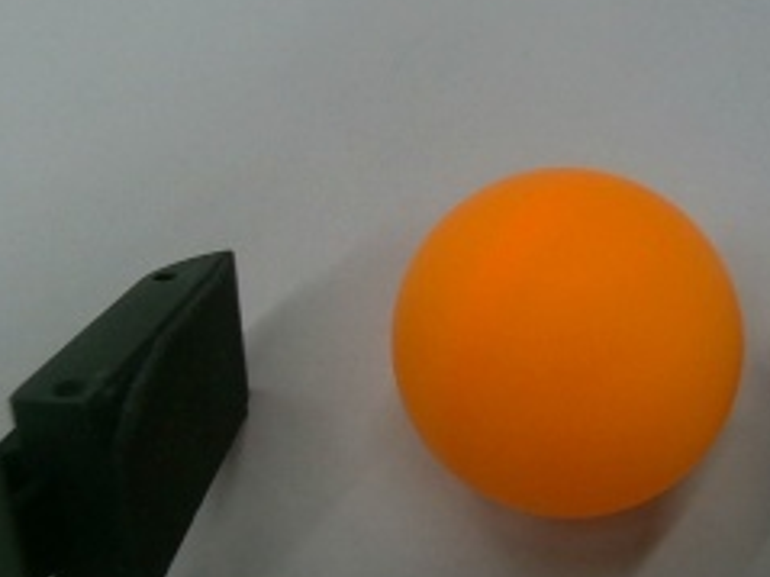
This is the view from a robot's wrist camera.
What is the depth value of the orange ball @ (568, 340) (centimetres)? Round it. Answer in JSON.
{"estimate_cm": 7}
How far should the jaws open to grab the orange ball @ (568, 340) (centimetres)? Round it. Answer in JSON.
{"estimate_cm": 4}
